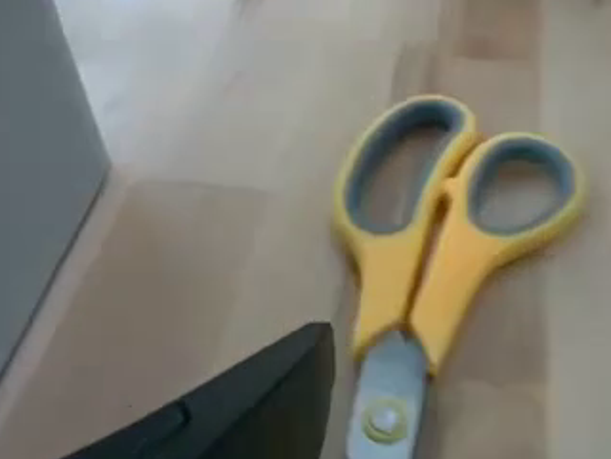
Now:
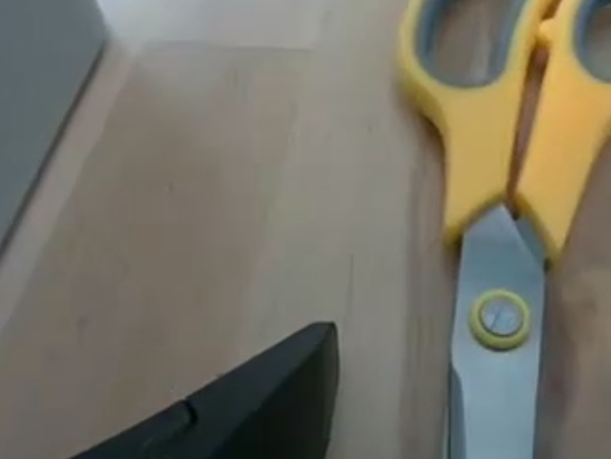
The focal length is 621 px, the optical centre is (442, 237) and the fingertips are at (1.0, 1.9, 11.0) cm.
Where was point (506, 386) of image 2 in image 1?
out of view
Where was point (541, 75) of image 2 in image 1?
[442, 223]
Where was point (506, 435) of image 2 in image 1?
out of view
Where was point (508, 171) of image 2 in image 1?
[405, 303]
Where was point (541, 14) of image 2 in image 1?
[447, 173]
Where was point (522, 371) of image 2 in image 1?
out of view
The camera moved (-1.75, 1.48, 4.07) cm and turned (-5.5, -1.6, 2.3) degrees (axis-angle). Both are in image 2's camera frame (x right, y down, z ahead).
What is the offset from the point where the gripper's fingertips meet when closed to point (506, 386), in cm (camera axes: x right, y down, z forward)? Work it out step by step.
Same point in image 1: out of view, so can't triangulate
Estimated depth ≈ 9.9 cm
Right of the camera = (x - centre x) * depth / focal length = (506 - 442) * 9.9 / 621 = 1.0 cm
Down from the camera = (y - centre y) * depth / focal length = (386 - 237) * 9.9 / 621 = 2.4 cm
Offset = (right, down, depth) - fingertips = (1.0, 2.4, 9.9) - (1.0, 1.9, 11.0) = (0.0, 0.5, -1.1) cm
Between the fingers? yes
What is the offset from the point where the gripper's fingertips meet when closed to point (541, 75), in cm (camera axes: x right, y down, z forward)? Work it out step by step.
Same point in image 1: (442, 223)
Lens distortion: small
Corrected for the turn = (442, 223) rotated by (5.5, 1.6, -2.3) degrees = (458, 163)
Disparity in y = 163 - 75 = 88 px
Pixels from centre = 163 - 237 = -74 px
Depth = (focal length * move down - pixels from centre * move ahead) / disparity = (621 * 1.48 - (-74) * 4.07) / 88 = (919.08 - (-301.18)) / 88 = 1220.26 / 88 = 13.9 cm
Right of the camera = (x - centre x) * depth / focal length = (541 - 442) * 13.9 / 621 = 2.2 cm
Down from the camera = (y - centre y) * depth / focal length = (75 - 237) * 13.9 / 621 = -3.6 cm
Offset = (right, down, depth) - fingertips = (2.2, -3.6, 13.9) - (1.0, 1.9, 11.0) = (1.2, -5.5, 2.9) cm
Between the fingers? no
